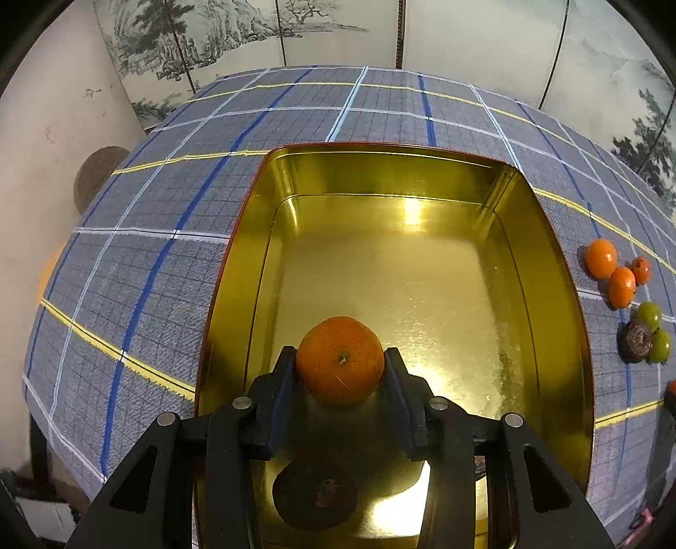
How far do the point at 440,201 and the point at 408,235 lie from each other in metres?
0.05

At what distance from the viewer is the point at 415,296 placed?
0.494 feet

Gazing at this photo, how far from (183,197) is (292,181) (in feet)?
0.40

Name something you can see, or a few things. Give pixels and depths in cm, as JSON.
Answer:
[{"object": "gold tin", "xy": [554, 295], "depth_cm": 11.2}, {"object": "dark round fruit", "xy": [314, 494], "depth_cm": 8.1}, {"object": "mandarin", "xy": [340, 359], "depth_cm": 9.9}]

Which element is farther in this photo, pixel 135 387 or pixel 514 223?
pixel 514 223

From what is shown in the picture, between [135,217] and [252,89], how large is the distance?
0.30 metres

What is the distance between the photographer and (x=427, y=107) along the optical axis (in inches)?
10.70

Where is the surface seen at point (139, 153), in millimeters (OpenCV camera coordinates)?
(-307, -205, 272)

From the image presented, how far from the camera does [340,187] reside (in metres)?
0.18

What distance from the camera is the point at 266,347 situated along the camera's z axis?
139 mm

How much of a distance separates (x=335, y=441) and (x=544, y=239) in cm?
16.6

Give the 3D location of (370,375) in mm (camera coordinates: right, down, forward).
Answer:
(13, 36, 101)

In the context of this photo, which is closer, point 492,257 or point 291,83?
point 492,257

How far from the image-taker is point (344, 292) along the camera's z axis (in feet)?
0.50

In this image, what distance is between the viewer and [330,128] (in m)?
0.24

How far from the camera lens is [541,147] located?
9.59 inches

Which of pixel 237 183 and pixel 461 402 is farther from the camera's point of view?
pixel 237 183

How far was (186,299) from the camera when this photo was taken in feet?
0.51
